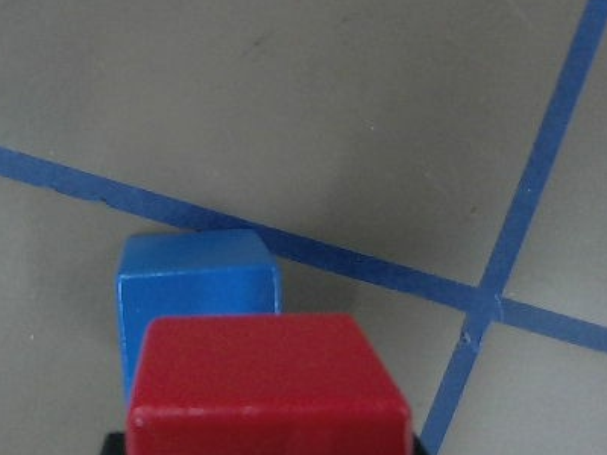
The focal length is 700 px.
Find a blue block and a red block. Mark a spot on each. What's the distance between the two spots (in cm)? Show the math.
Blue block: at (211, 272), depth ≈ 20.9 cm
Red block: at (269, 434), depth ≈ 12.6 cm
Difference across the image ≈ 2.4 cm
Depth difference = 20.9 − 12.6 = 8.3 cm
Total distance = √(difference across the image² + depth difference²) = √(2.4² + 8.3²) = 8.6 cm
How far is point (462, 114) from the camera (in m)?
0.255
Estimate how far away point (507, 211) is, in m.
0.263
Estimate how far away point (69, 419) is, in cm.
26.8
